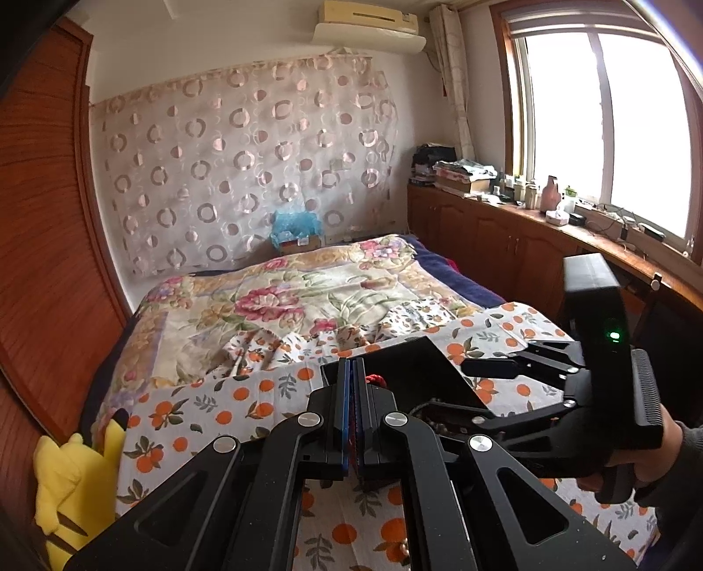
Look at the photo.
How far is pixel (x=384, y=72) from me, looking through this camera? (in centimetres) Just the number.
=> 157
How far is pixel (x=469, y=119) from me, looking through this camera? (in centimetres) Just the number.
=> 166
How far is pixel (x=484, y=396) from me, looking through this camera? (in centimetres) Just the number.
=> 28
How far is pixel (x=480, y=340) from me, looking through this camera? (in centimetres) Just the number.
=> 37
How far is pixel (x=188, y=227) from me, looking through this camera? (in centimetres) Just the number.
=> 166
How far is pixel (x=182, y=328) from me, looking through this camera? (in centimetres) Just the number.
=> 88
